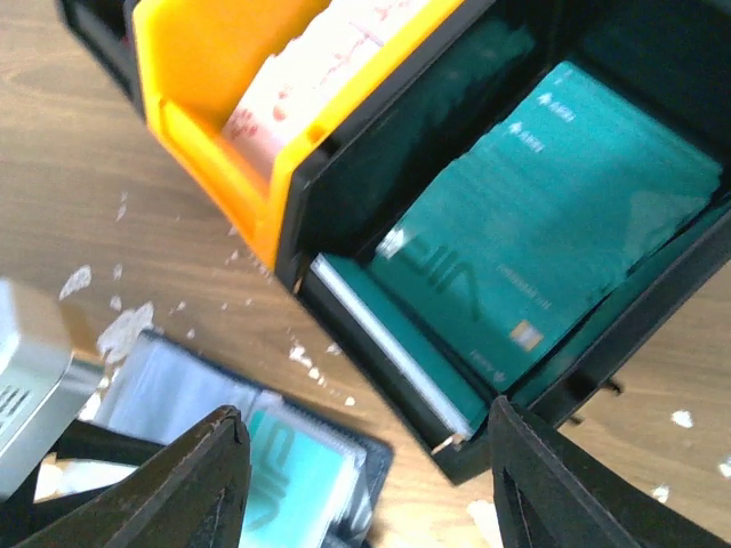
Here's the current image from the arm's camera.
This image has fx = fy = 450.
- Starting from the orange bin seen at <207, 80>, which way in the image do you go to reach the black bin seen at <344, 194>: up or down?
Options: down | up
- down
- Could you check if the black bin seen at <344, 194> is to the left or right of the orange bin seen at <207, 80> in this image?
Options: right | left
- right
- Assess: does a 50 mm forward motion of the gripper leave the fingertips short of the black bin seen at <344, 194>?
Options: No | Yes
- Yes
